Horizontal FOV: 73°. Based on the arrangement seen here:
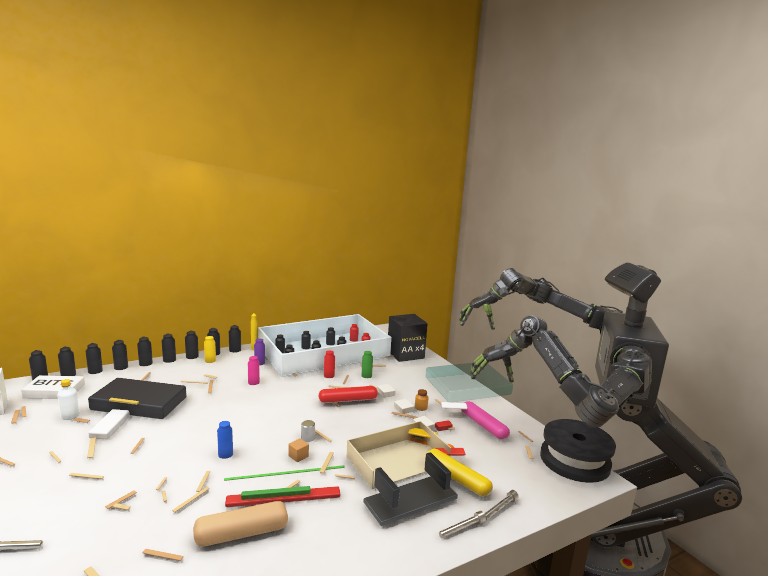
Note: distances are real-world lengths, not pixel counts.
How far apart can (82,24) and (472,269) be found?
7.952 feet

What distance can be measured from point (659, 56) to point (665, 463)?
1673 millimetres

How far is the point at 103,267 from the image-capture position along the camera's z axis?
246.8cm

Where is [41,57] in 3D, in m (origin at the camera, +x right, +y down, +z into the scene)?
(-1.420, -0.956, 2.137)

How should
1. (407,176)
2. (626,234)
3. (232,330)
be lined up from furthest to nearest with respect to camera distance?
1. (407,176)
2. (626,234)
3. (232,330)

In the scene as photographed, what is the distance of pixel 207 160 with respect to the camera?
100.94 inches

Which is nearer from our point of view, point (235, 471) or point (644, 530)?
point (235, 471)

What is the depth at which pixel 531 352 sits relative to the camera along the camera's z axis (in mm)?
2985

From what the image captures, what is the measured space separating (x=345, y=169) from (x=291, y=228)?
45.8 cm

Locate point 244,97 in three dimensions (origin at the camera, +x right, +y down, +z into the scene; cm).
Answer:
(-69.5, -94.9, 256.7)

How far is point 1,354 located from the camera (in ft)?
7.74

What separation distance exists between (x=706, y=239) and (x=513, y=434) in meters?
1.15

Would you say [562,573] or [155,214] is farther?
[155,214]

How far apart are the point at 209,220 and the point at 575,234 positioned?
1877mm

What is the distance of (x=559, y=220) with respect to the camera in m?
2.72

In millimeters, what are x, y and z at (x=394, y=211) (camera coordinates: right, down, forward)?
(65, -471, 3174)

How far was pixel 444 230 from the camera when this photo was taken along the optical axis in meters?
3.40

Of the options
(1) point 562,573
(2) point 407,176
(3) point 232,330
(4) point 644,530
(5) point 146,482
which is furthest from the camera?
(2) point 407,176

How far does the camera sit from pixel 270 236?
2.83 m

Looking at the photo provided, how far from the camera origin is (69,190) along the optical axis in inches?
91.11

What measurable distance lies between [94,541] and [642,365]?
61.16 inches

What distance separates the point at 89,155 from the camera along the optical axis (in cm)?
231.5

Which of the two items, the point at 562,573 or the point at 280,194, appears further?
the point at 280,194
